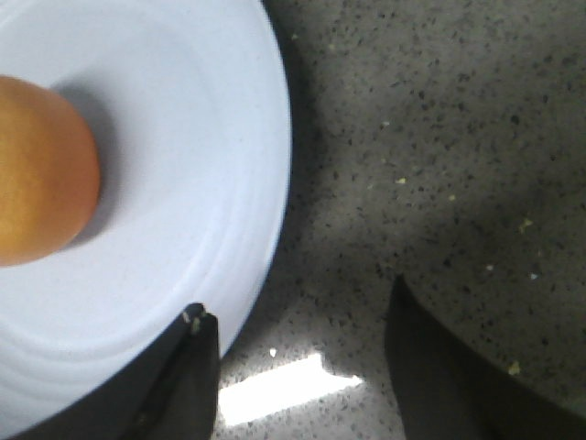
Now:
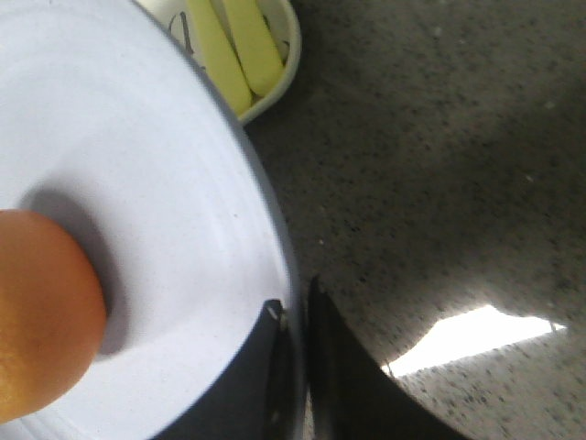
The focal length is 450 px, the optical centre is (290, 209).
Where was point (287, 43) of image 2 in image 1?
out of view
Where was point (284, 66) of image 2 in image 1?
out of view
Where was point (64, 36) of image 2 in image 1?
out of view
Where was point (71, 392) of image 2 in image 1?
out of view
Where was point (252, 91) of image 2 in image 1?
out of view
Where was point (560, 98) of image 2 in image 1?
out of view
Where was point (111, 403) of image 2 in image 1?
out of view
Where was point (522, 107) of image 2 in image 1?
out of view
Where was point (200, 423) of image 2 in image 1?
on the gripper
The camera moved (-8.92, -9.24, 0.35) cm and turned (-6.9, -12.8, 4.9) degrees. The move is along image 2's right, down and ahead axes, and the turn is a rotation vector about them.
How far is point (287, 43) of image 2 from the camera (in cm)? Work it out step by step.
Match in image 1: out of view, so can't triangulate
Depth by eye: about 22.8 cm
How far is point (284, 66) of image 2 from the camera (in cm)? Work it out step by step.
Match in image 1: out of view, so can't triangulate
Depth by eye: about 23.2 cm
